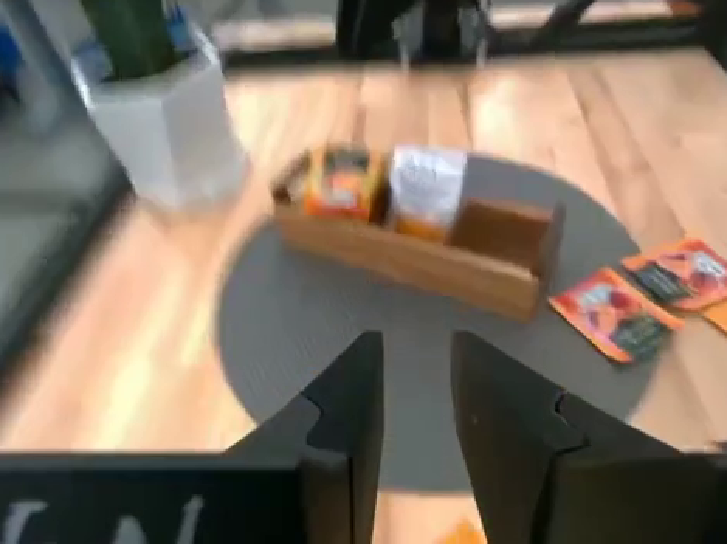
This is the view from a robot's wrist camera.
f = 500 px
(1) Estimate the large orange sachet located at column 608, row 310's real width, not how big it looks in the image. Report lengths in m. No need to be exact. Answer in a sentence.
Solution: The width of the large orange sachet located at column 608, row 310 is 0.08 m.
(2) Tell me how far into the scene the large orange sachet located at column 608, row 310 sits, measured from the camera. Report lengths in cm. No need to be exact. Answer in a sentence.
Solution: The large orange sachet located at column 608, row 310 lies at roughly 39 cm from the camera.
